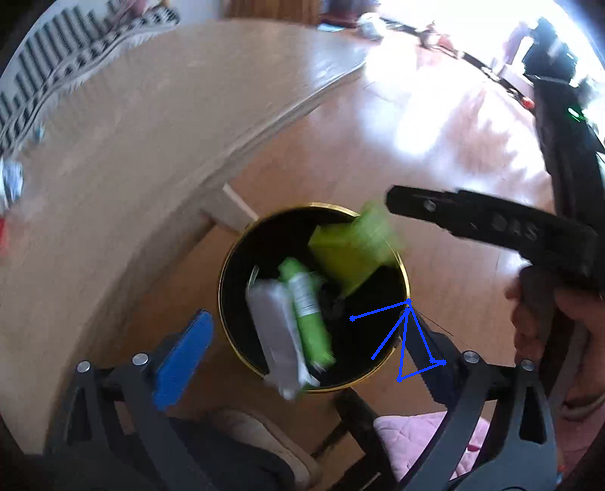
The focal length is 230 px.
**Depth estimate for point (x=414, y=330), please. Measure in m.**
0.090 metres.

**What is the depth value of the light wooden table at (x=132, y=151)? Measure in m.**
0.111 metres.

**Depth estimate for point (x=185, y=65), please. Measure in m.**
0.162 metres.

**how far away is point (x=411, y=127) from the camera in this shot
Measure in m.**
0.819 metres.

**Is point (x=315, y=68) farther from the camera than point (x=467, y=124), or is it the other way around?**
Point (x=467, y=124).

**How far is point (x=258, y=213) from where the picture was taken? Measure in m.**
0.625 metres.

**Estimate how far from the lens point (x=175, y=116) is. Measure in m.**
0.123 metres.

